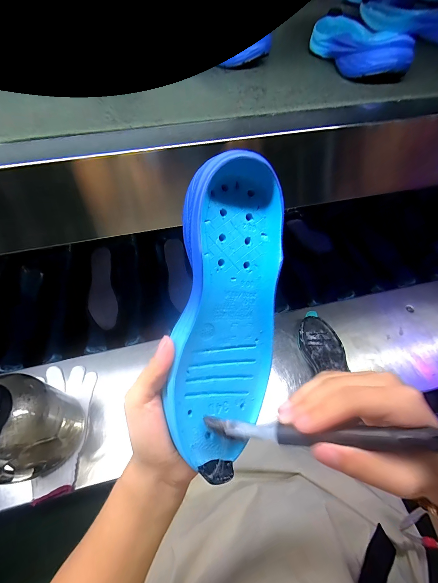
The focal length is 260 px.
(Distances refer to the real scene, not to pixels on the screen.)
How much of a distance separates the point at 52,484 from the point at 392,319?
760mm

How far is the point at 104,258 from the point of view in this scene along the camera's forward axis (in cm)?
65.9

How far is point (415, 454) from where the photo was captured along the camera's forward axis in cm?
15.7

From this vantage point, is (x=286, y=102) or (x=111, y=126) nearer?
(x=111, y=126)

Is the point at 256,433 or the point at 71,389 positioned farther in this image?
the point at 71,389

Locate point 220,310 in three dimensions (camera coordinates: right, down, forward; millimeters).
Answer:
(1, 15, 210)

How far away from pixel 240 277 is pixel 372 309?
56.7 cm

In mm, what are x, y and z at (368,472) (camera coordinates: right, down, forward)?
(91, 110, 156)

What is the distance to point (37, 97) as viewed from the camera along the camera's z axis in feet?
1.04

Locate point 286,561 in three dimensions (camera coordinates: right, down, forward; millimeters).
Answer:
(80, 320, 305)

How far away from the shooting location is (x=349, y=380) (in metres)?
0.18

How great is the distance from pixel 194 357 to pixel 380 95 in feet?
1.26

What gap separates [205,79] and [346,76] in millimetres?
193

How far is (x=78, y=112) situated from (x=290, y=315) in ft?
1.73

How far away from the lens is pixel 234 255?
0.21 meters

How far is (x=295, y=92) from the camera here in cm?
32.8

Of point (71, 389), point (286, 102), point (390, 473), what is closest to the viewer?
point (390, 473)

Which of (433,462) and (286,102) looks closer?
(433,462)

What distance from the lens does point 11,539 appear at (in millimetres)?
1005

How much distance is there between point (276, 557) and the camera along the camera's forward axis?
0.31 meters

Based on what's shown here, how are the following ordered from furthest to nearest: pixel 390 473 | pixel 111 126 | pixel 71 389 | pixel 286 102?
1. pixel 71 389
2. pixel 286 102
3. pixel 111 126
4. pixel 390 473

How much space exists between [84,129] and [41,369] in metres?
0.46

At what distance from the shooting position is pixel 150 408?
0.613 feet
